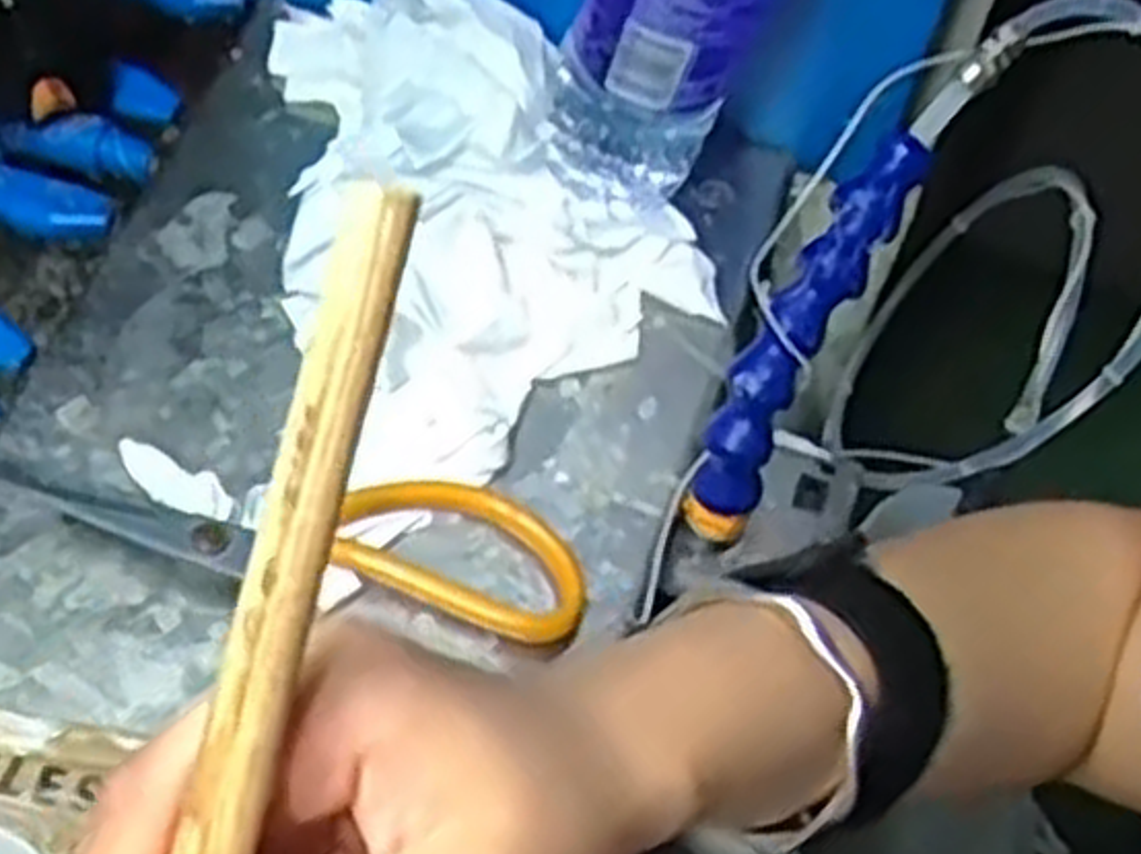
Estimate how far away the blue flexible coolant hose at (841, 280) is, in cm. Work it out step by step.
Opposite edges: (970, 52), (695, 537)
Physical size ≈ 18.7 cm
Apparent size = √((970 - 695)² + (537 - 52)²) = 558 px
Focal length ≈ 1490 px
Depth = focal length · physical size / apparent size = 1490 · 18.7 / 558 = 49.9 cm
